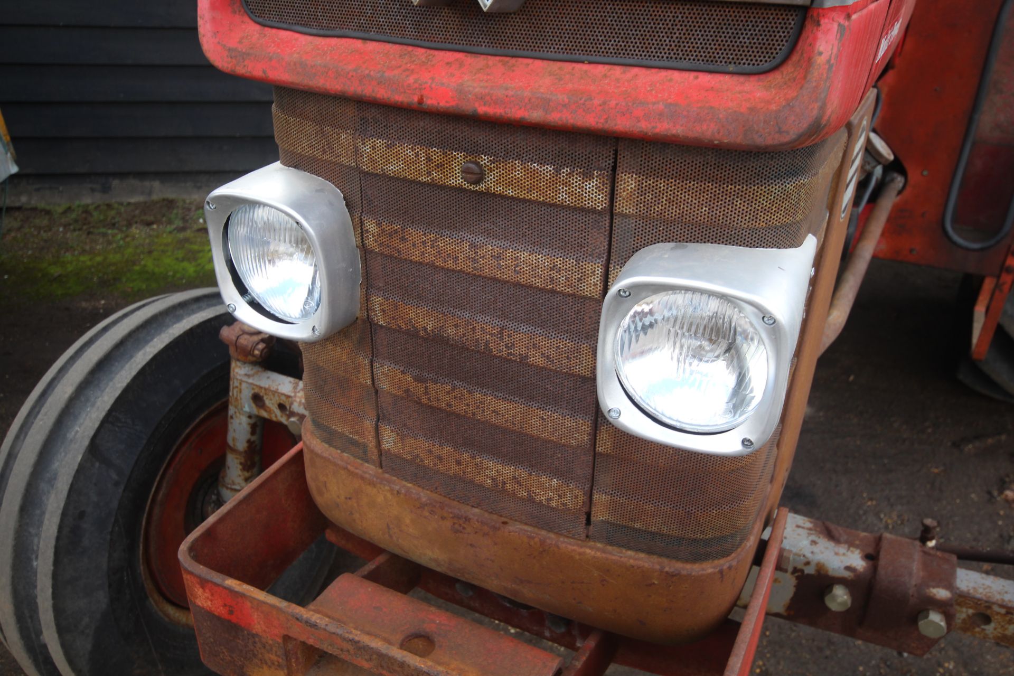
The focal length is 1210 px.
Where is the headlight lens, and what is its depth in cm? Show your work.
Pixel: (691, 360)
Endpoints: (623, 319), (760, 400)
Size in pixels = sqrt((760 - 623)^2 + (400 - 319)^2) = 159 px
Physical size: about 13.6 cm
Distance from the camera = focal length * physical size / size in pixels = 1210 * 13.6 / 159 = 103.5 cm
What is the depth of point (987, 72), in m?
1.89
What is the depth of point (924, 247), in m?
2.10
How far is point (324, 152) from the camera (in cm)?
118.4
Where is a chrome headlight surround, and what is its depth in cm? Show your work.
Pixel: (734, 284)
Endpoints: (622, 428), (809, 235)
Size in pixels = sqrt((809 - 622)^2 + (428 - 235)^2) = 269 px
Physical size: about 22.2 cm
Distance from the camera = focal length * physical size / size in pixels = 1210 * 22.2 / 269 = 99.9 cm
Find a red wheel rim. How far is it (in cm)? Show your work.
Pixel: (190, 497)
Endpoints: (149, 594), (226, 403)
Size in pixels = sqrt((226 - 149)^2 + (594 - 403)^2) = 206 px
Physical size: about 28.9 cm
Distance from the camera = focal length * physical size / size in pixels = 1210 * 28.9 / 206 = 169.8 cm
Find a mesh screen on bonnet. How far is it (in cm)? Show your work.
Pixel: (526, 311)
Endpoints: (279, 88), (749, 522)
Size in pixels = sqrt((749 - 279)^2 + (522 - 88)^2) = 640 px
Physical size: about 61.4 cm
Distance from the camera = focal length * physical size / size in pixels = 1210 * 61.4 / 640 = 116.1 cm
